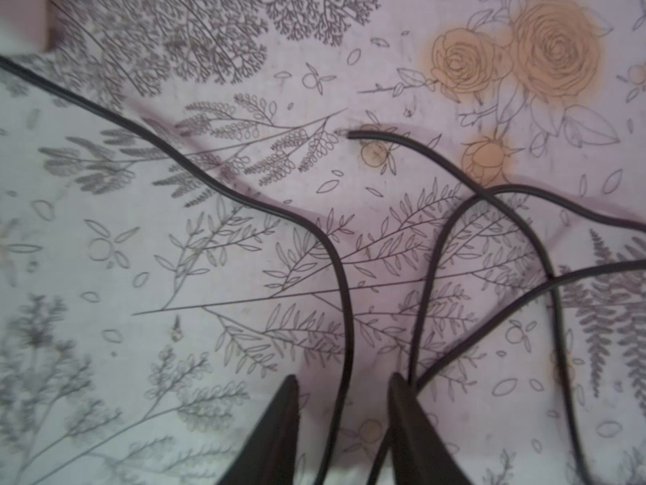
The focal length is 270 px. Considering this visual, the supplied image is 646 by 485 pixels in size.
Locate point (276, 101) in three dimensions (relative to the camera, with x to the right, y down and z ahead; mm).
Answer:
(-17, -51, 106)

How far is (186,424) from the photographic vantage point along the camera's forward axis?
0.334 ft

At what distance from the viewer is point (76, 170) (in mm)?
106

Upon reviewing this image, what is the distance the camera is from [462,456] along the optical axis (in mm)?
99

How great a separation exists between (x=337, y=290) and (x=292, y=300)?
0.056 ft

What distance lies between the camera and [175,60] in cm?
10.7

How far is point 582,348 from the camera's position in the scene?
0.10 m

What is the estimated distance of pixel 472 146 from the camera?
0.341 feet

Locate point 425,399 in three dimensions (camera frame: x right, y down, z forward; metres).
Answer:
(0.039, 0.055, 0.100)

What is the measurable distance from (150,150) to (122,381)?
0.08 m

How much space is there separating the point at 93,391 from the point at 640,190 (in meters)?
0.22

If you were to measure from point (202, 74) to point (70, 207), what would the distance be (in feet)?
0.22

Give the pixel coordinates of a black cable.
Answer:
(339, 269)

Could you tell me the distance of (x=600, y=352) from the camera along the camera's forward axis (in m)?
0.10

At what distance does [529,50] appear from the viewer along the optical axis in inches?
4.13
